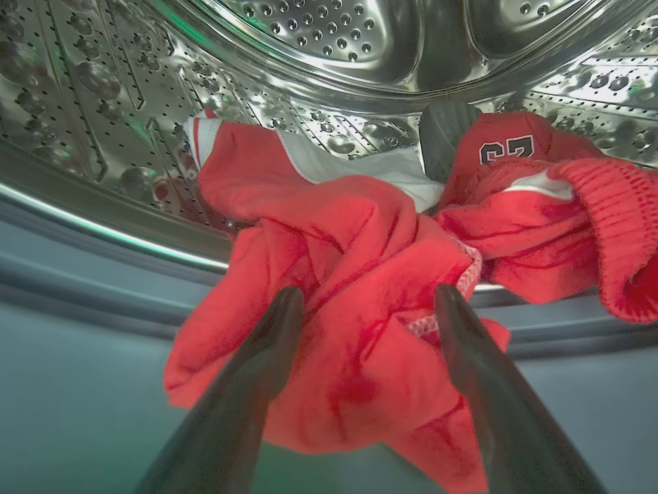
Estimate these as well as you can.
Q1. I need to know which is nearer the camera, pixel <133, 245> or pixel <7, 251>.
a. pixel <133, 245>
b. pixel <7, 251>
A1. b.

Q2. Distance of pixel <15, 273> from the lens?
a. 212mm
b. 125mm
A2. b.

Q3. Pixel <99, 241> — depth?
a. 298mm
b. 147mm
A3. b.

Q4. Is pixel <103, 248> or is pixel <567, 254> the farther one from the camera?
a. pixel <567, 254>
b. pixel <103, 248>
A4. b.

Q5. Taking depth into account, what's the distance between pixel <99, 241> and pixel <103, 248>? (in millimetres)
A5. 4mm.

